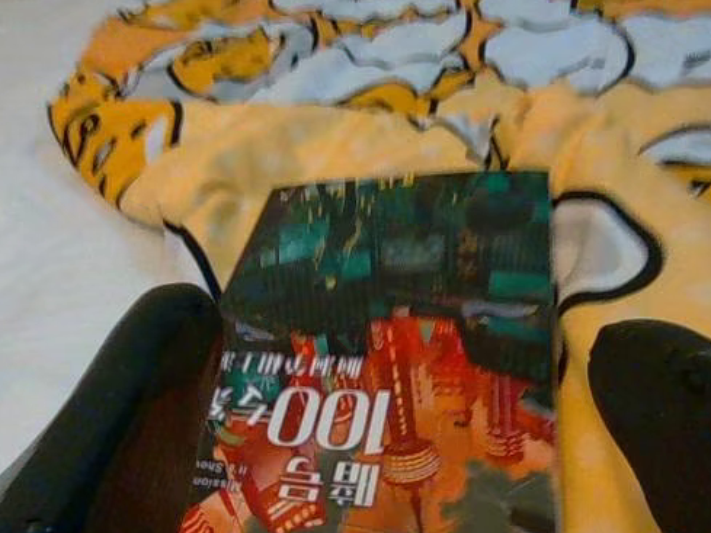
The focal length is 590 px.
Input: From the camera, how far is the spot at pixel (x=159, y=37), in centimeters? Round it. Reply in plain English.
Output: The spot at pixel (x=159, y=37) lies at roughly 59 centimeters from the camera.
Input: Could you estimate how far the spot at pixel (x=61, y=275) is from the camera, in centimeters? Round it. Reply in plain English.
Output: The spot at pixel (x=61, y=275) sits 33 centimeters from the camera.
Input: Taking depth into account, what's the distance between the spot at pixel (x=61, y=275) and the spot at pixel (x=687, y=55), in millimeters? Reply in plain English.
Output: As the crow flies, the spot at pixel (x=61, y=275) to the spot at pixel (x=687, y=55) is 437 millimeters.
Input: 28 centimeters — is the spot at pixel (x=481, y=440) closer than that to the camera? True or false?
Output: true
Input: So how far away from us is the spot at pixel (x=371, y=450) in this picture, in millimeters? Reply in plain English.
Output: From the lens, the spot at pixel (x=371, y=450) is about 189 millimeters away.
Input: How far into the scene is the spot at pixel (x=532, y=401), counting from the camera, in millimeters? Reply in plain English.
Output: In camera coordinates, the spot at pixel (x=532, y=401) has a depth of 188 millimeters.
